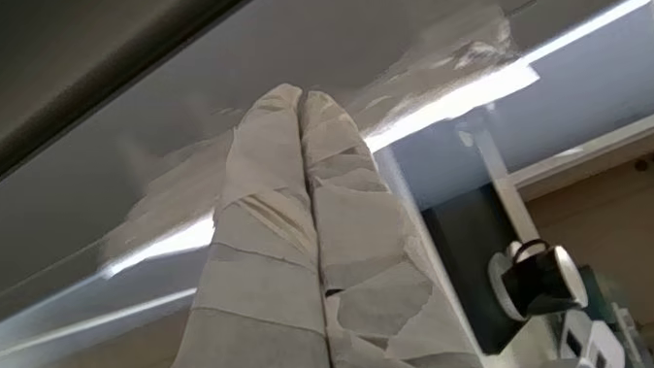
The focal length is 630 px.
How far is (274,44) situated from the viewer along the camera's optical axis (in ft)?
0.503

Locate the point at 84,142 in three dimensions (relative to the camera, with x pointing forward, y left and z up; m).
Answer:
(0.175, 0.070, 0.012)

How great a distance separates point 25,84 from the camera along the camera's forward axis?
0.169m

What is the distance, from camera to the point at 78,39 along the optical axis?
0.519 feet

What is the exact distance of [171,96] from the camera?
16.4cm

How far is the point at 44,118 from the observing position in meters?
0.175

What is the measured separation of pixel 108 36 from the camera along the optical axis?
0.157 metres

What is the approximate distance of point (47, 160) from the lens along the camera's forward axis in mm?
182

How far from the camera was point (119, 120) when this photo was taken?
0.170 metres

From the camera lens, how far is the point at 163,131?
0.174 metres

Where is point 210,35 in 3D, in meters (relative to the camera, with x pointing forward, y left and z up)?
(0.156, 0.030, 0.038)
